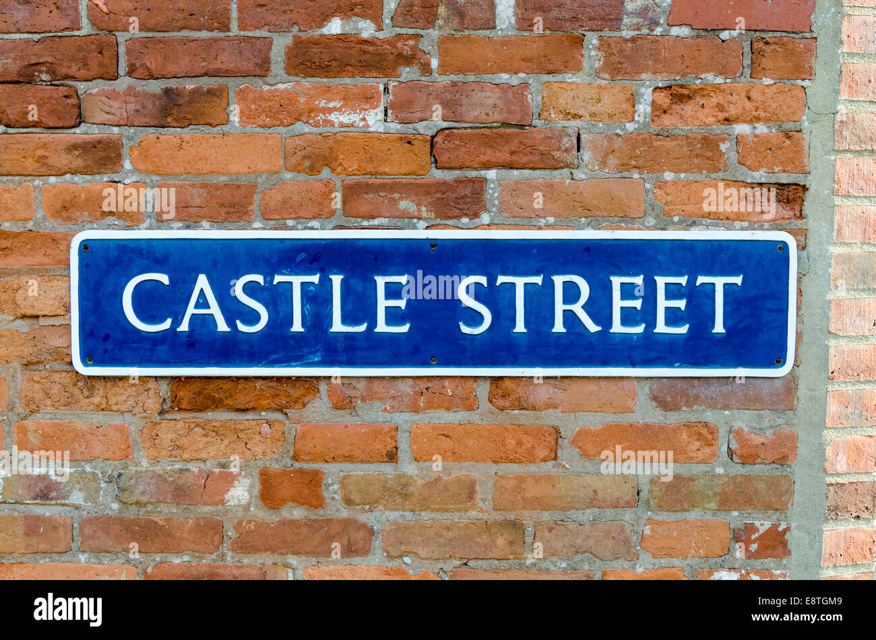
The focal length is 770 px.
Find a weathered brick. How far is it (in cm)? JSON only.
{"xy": [726, 104], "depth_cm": 114.0}
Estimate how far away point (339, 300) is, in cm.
113.8
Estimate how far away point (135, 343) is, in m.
1.15
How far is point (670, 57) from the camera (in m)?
1.14
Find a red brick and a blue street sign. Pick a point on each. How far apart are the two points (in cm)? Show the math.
Red brick: pixel (650, 440), depth: about 116.8 cm
Blue street sign: pixel (432, 304), depth: about 113.9 cm
Offset in the image plane: about 39.1 cm
Depth offset = 116.8 - 113.9 = 2.9 cm
Total distance = sqrt(offset in the image plane^2 + depth offset^2) = sqrt(39.1^2 + 2.9^2) = 39.2 cm
